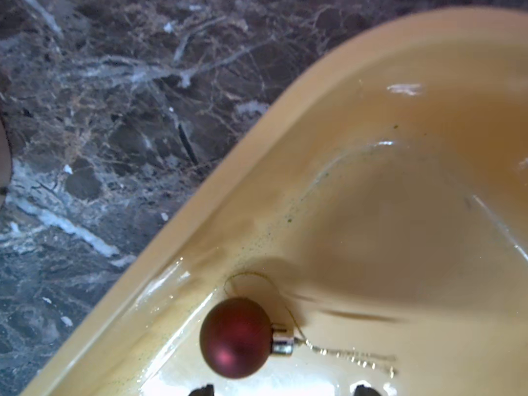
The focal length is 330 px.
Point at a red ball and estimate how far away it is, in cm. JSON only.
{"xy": [238, 326], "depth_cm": 12.2}
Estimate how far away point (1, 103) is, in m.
0.142
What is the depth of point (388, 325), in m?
0.136
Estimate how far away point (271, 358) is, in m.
0.141
